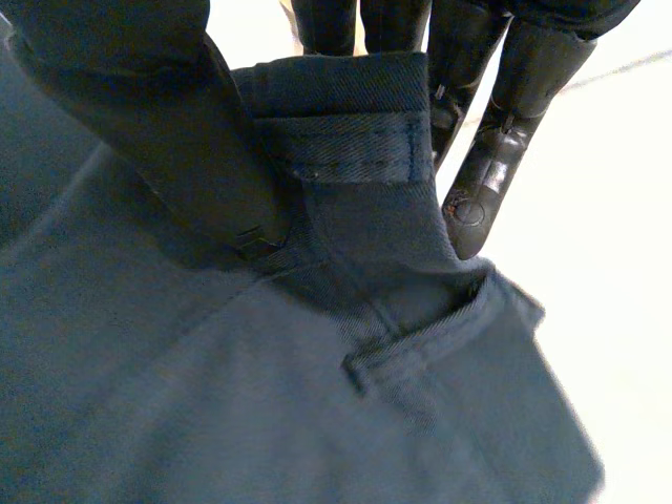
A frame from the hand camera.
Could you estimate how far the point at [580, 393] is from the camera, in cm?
The point at [580, 393] sits about 51.0cm away.

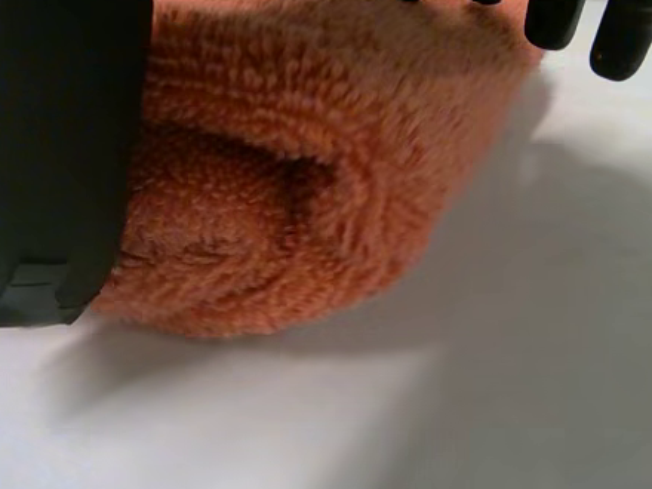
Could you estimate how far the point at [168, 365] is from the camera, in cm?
The point at [168, 365] sits about 15.0cm away.

